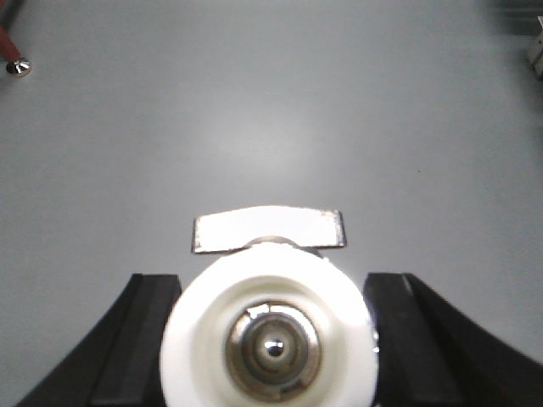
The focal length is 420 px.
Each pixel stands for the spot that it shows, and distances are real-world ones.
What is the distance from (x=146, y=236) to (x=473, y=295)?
0.908 metres

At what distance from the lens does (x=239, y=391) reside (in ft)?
0.292

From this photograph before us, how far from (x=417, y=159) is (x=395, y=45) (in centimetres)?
50.7

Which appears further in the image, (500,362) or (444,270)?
(444,270)

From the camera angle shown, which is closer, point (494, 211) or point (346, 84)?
point (494, 211)

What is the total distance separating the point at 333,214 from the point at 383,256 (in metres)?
1.093

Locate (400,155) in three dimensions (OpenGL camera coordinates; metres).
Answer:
(0.415, 0.109, -1.344)

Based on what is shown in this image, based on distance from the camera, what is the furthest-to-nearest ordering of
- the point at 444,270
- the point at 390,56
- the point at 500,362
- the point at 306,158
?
the point at 390,56 → the point at 306,158 → the point at 444,270 → the point at 500,362

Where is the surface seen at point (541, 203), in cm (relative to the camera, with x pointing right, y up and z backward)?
(81.6, -4.3, -127.7)

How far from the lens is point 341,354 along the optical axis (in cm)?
9.1

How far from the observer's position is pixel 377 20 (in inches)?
64.48

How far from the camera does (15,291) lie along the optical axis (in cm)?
110.7

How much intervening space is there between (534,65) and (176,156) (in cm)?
132.9

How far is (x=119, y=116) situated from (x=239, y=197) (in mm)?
499

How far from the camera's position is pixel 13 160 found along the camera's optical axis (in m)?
1.291

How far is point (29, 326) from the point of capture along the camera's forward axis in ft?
3.507

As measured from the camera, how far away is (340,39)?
1.583 metres

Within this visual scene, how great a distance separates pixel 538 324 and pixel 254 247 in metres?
1.268

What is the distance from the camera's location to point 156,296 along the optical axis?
0.103 meters

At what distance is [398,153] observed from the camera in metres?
1.348

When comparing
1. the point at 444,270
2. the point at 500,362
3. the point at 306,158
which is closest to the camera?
the point at 500,362

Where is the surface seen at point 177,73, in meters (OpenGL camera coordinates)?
(-0.327, 0.409, -1.478)
